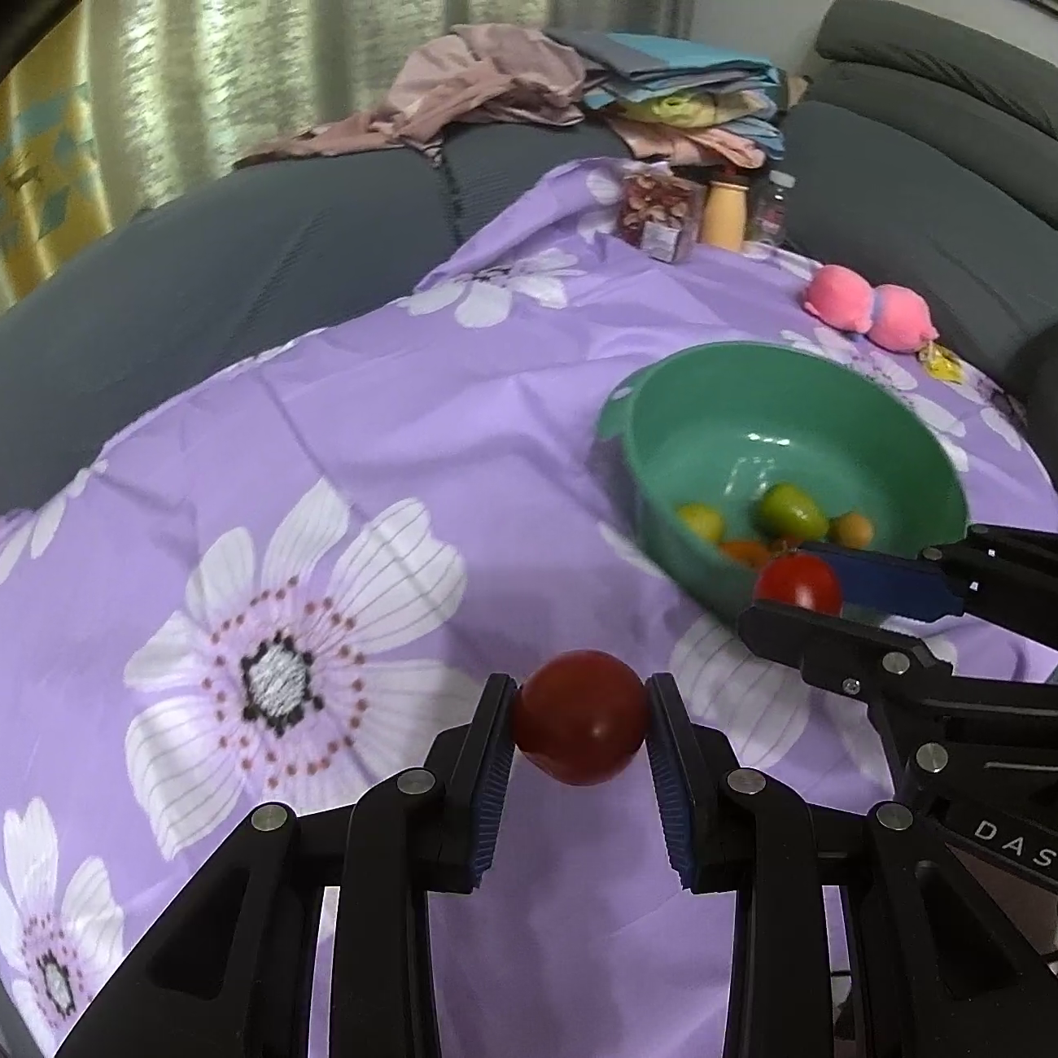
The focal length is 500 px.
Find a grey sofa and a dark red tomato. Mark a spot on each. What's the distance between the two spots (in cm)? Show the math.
Grey sofa: pixel (222, 269), depth ≈ 36.2 cm
Dark red tomato: pixel (581, 717), depth ≈ 10.1 cm
Gap across the image ≈ 51.2 cm
Depth gap = 36.2 − 10.1 = 26.1 cm
Total distance = √(gap across the image² + depth gap²) = √(51.2² + 26.1²) = 57.5 cm
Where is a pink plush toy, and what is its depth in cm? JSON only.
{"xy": [873, 307], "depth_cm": 48.7}
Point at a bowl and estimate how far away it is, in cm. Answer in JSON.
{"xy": [751, 368], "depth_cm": 30.6}
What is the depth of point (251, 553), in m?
0.254
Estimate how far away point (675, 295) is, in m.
0.460
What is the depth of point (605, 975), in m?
0.151
